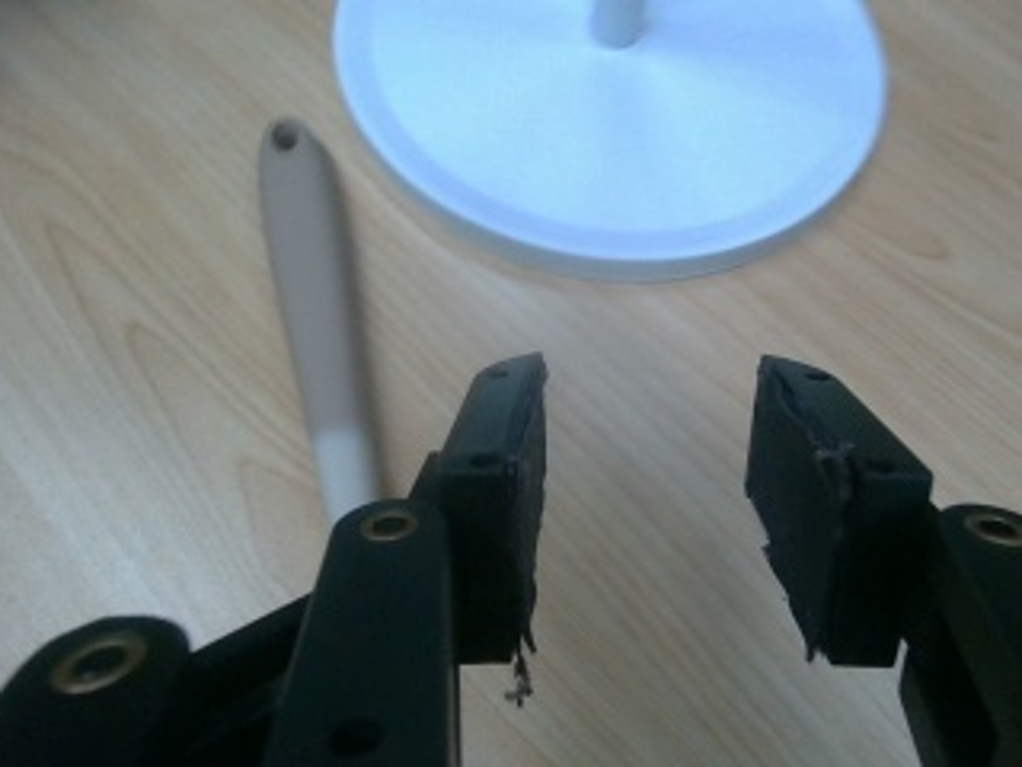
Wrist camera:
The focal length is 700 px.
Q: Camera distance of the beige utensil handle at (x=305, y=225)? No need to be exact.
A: 21 cm.
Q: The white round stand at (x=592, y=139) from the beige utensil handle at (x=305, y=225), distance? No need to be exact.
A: 10 cm.
